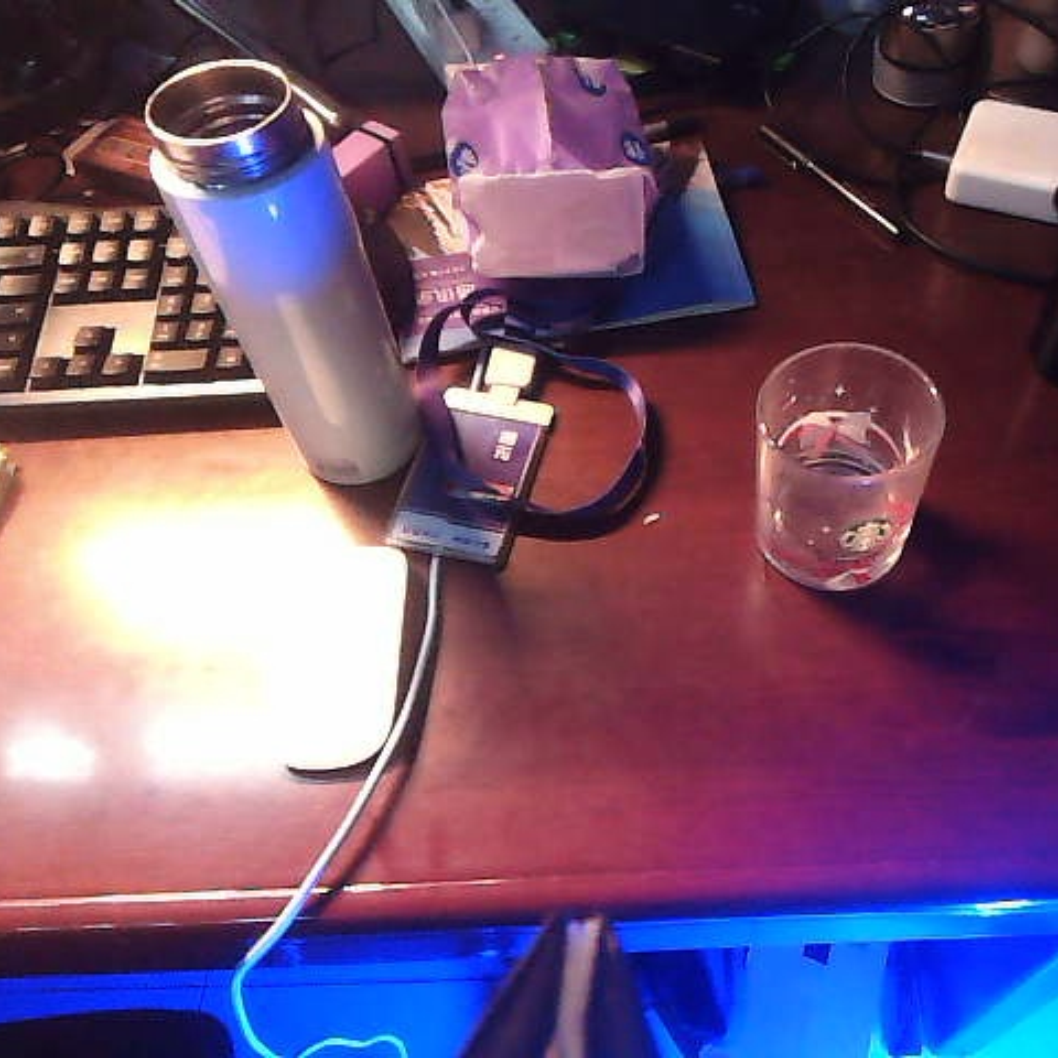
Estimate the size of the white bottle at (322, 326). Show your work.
Real size ≈ 20.3 cm
Endpoints: (193, 67), (394, 469)
Apparent size = √((394 − 193)² + (469 − 67)²) = 449 px
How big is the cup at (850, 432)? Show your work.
Real size ≈ 11.4 cm
Endpoints: (850, 342), (850, 589)
Apparent size = 589 − 342 = 247 px
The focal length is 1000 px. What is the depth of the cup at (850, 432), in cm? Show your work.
Distance = focal length × real size ÷ apparent size = 1000 × 11.4 ÷ 247 = 46.2 cm
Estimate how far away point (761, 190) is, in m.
0.65
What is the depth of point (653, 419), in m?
0.54
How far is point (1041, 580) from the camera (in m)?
0.48
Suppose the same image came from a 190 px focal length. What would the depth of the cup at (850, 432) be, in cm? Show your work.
Distance = focal length × real size ÷ apparent size = 190 × 11.4 ÷ 247 = 8.8 cm
